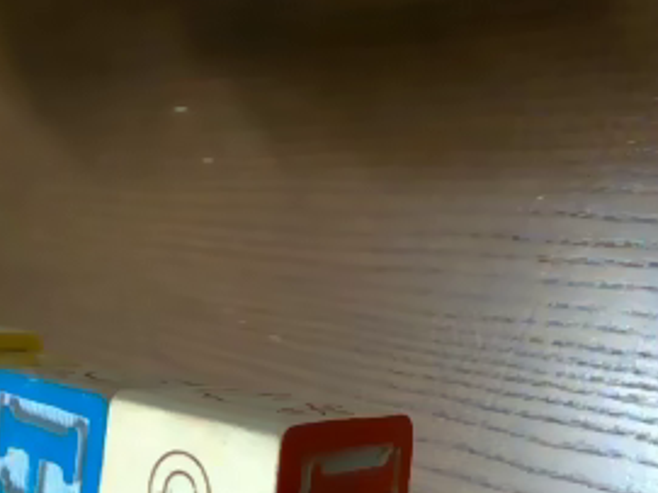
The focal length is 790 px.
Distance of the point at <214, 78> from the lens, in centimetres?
23.2 cm from the camera.
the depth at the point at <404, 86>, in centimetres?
Approximately 19.4 cm.
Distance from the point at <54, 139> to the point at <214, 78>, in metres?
Estimated: 0.086 m.
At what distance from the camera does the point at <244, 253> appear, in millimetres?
241 mm or so.
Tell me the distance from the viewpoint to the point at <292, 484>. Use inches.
Its depth is about 3.4 in.
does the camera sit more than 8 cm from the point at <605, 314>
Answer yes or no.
yes
